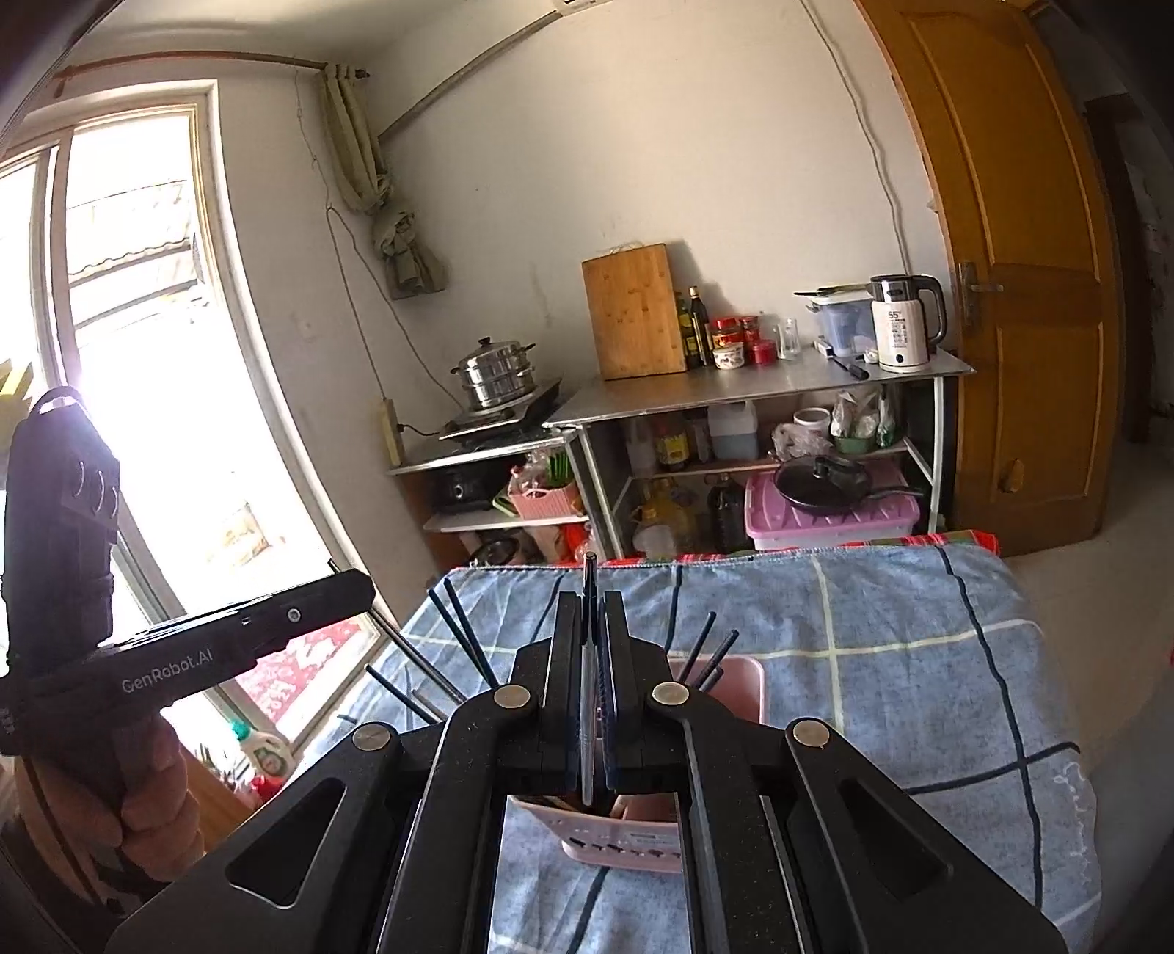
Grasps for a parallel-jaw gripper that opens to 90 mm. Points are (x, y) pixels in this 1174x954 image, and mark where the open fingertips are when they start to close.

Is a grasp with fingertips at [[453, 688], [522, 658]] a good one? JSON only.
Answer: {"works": true}

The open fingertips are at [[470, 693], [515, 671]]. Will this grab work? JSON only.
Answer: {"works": true}

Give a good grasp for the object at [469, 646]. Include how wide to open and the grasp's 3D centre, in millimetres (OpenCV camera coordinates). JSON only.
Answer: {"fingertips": [[465, 685], [509, 661]], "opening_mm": 33, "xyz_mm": [-62, 116, 272]}

